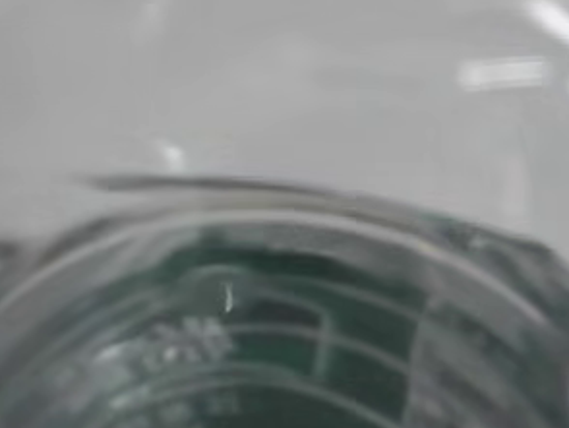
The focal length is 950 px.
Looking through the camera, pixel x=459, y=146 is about 285 millimeters away.
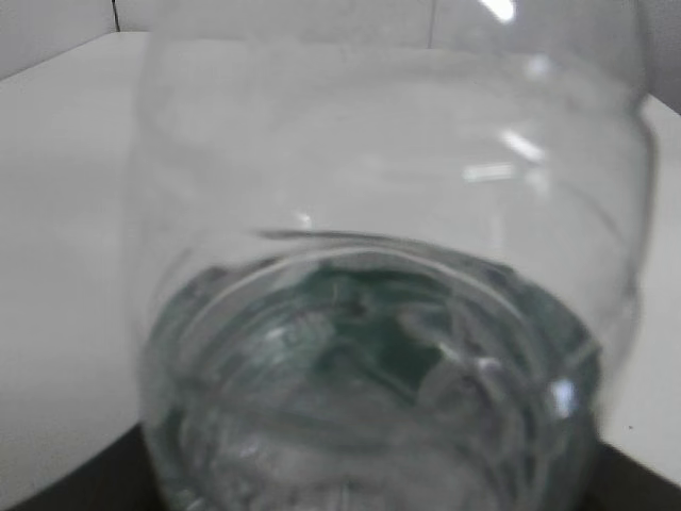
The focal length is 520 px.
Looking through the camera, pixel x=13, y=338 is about 183 millimeters away.
